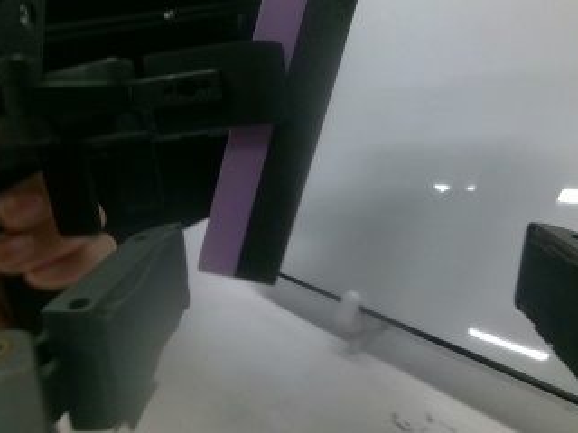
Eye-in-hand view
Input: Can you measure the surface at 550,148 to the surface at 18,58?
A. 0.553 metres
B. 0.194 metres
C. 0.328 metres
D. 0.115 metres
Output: B
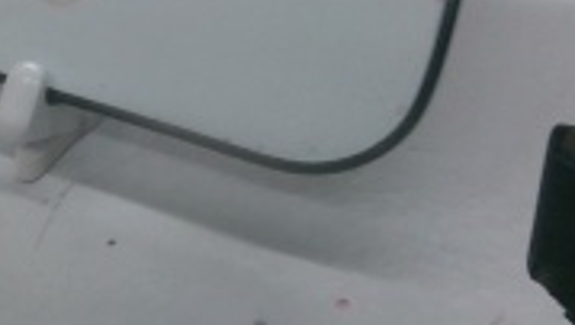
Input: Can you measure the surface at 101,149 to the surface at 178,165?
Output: 0.026 metres
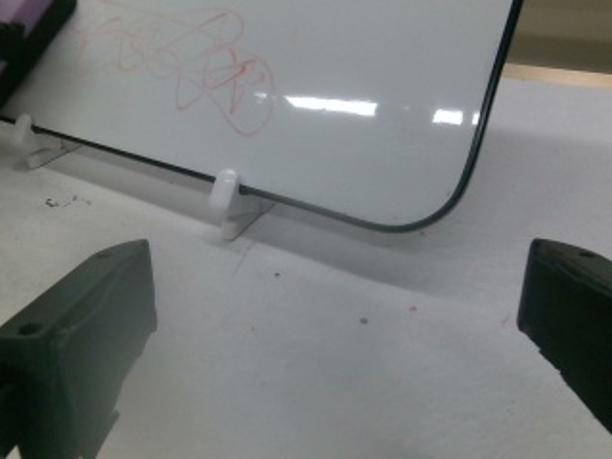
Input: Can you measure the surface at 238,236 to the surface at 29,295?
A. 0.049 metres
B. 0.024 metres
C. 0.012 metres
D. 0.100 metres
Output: D
